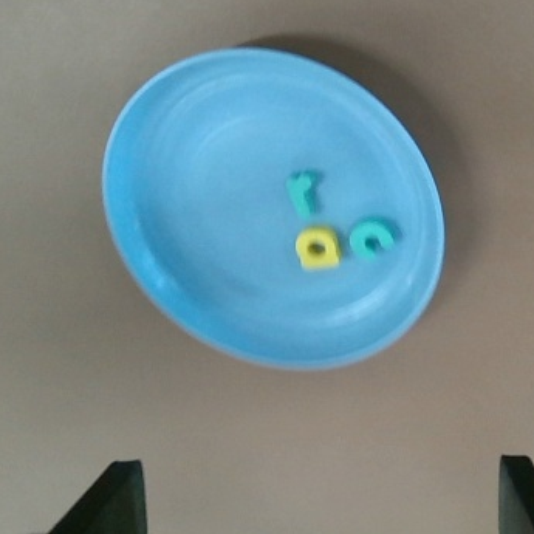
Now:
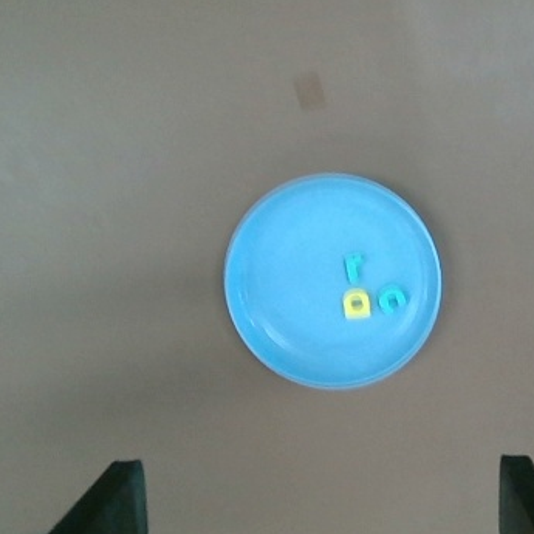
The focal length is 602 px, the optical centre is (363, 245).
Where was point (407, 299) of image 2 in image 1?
[396, 238]
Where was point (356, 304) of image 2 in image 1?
[316, 249]
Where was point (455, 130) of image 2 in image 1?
out of view
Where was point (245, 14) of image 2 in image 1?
out of view
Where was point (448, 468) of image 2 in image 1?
[483, 452]
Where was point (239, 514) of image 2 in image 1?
[224, 483]
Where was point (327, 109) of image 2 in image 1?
out of view
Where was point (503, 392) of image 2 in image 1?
out of view
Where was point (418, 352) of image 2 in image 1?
[425, 310]
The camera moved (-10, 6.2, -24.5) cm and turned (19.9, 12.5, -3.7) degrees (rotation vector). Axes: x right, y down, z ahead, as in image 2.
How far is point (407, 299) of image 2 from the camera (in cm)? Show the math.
Same point in image 1: (396, 238)
Lens distortion: small
With the camera's turn undone = (396, 238) rotated by (-19.9, -12.5, 3.7) degrees = (254, 455)
Disparity in y = 455 - 299 = 156 px
Pixels from centre = 455 - 245 = 210 px
Depth = (focal length · move down - pixels from centre · move ahead) / disparity = (602 · 6.2 - 210 · (-24.5)) / 156 = (3732.4 - (-5145)) / 156 = 8877.4 / 156 = 56.9 cm
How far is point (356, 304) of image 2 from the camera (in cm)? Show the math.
Same point in image 1: (316, 249)
Lens distortion: small
With the camera's turn undone = (316, 249) rotated by (-19.9, -12.5, 3.7) degrees = (163, 465)
Disparity in x = 163 - 356 = -193 px
Pixels from centre = 163 - 363 = -200 px
Depth = (focal length · move right - pixels from centre · move ahead) / disparity = (602 · (-10) - (-200) · (-24.5)) / (-193) = (-6020 - 4900) / (-193) = -10920 / (-193) = 56.6 cm
